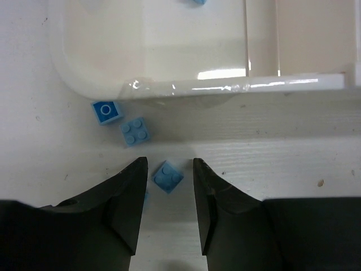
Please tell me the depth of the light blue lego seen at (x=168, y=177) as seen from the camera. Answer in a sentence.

That's 15.0 centimetres.

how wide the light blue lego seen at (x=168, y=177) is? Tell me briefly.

Around 1.7 centimetres across.

